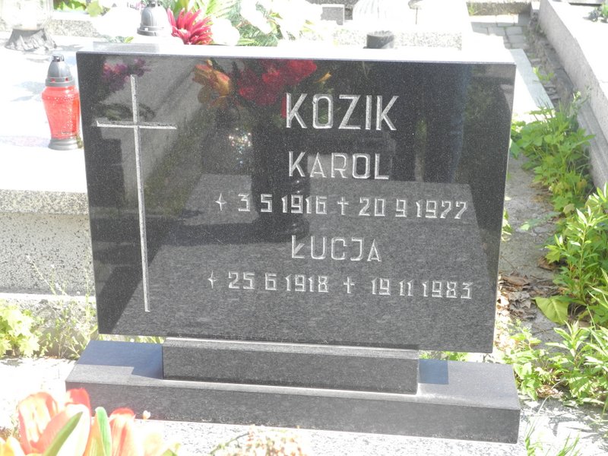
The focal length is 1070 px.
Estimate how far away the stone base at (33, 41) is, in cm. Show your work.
Endpoints: (4, 45), (56, 44)
Physical size: about 17.3 cm
Size in the image = sqrt((56 - 4)^2 + (45 - 44)^2) = 52 px
Depth = focal length * physical size / size in the image = 1070 * 17.3 / 52 = 356.0 cm
